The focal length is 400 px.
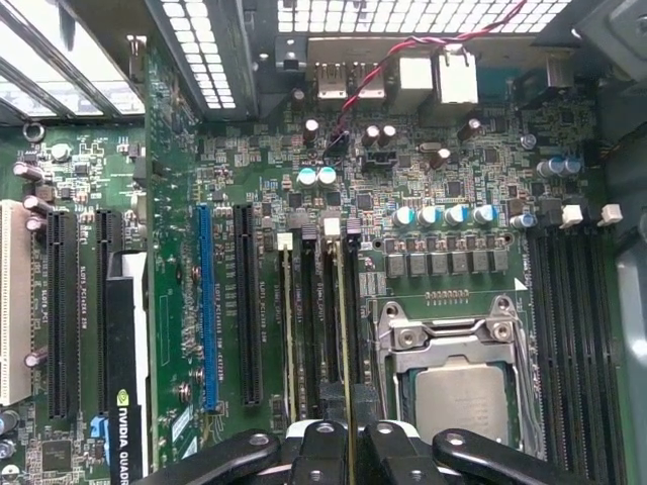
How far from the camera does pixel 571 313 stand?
0.199 metres

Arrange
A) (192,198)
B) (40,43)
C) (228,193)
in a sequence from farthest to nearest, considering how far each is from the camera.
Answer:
(228,193), (192,198), (40,43)

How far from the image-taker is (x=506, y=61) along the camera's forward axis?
0.186m

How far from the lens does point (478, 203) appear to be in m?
0.200

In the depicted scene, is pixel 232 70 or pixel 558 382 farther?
pixel 558 382

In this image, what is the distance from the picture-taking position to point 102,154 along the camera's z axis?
0.187 m

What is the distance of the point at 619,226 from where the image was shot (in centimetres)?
20.3

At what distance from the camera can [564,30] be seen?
16.7 cm

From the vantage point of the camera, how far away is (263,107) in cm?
19.6

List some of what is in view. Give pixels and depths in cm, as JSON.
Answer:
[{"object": "processor socket", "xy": [459, 399], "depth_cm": 18.5}]

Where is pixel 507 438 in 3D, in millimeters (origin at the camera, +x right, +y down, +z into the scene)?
(89, 90, 189)

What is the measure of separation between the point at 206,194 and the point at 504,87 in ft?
0.521

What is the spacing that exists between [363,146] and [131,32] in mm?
110

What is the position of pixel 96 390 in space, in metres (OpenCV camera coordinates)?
(-0.101, 0.064, 0.178)

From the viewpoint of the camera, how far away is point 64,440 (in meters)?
0.176

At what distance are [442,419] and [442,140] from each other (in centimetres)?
13.5

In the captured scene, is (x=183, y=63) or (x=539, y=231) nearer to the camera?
(x=183, y=63)

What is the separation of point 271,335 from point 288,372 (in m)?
0.018
